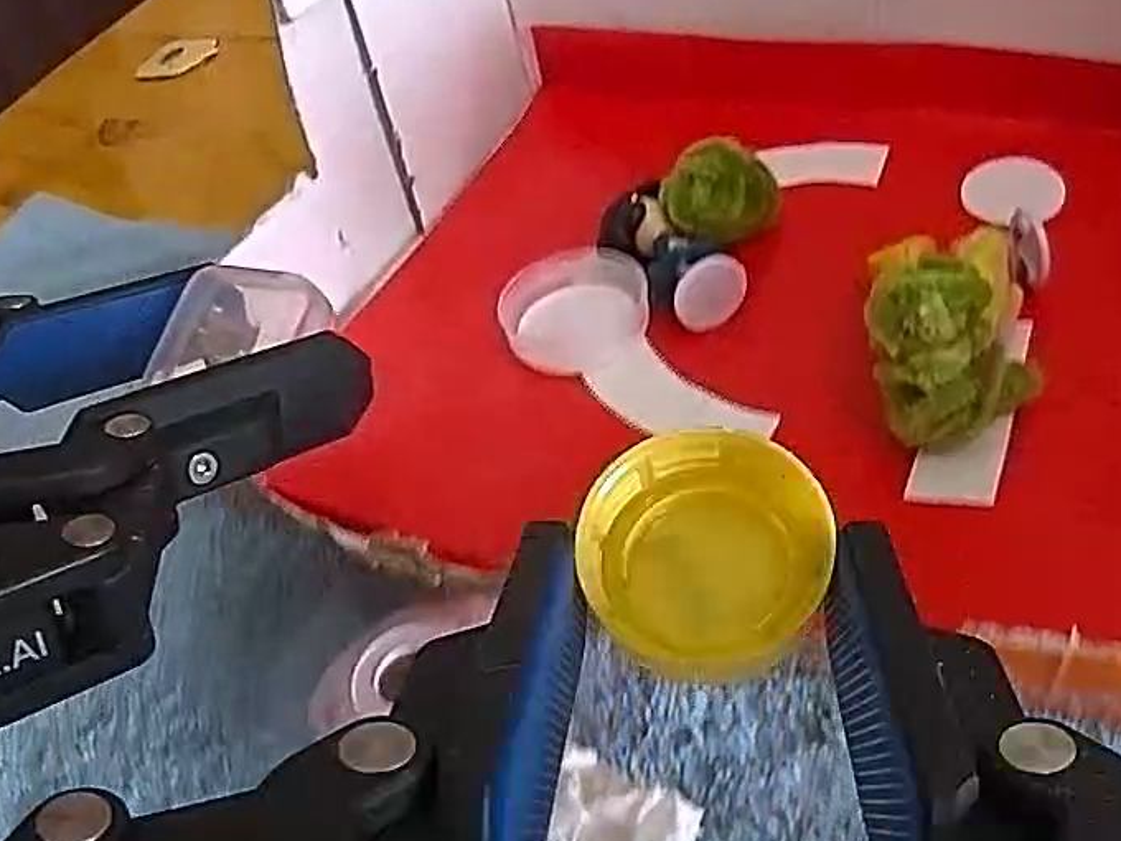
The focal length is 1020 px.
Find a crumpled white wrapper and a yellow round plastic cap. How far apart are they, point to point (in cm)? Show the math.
Crumpled white wrapper: at (617, 835), depth: about 15.7 cm
Yellow round plastic cap: at (708, 563), depth: about 11.7 cm
Offset in the image plane: about 6.3 cm
Depth offset = 15.7 - 11.7 = 4.0 cm
Distance = sqrt(offset in the image plane^2 + depth offset^2) = sqrt(6.3^2 + 4.0^2) = 7.5 cm
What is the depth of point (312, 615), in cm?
22.1
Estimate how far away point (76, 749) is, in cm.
19.6
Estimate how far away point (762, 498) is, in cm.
11.9
